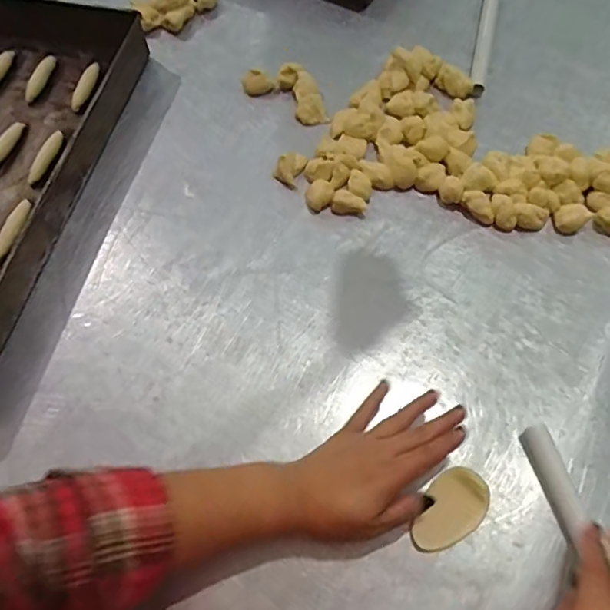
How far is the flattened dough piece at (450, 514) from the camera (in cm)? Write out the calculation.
Endpoints: (466, 467), (433, 552)
Physical size ≈ 7.8 cm
Size in pixels = √((466 − 433)² + (552 − 467)²) = 91 px
Focal length ≈ 550 px
Distance = focal length × physical size ÷ size in pixels = 550 × 7.8 ÷ 91 = 47.1 cm
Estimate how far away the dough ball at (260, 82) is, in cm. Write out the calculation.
Endpoints: (241, 82), (274, 82)
Physical size ≈ 4.2 cm
Size in pixels = 274 − 241 = 33 px
Distance = focal length × physical size ÷ size in pixels = 550 × 4.2 ÷ 33 = 70.0 cm
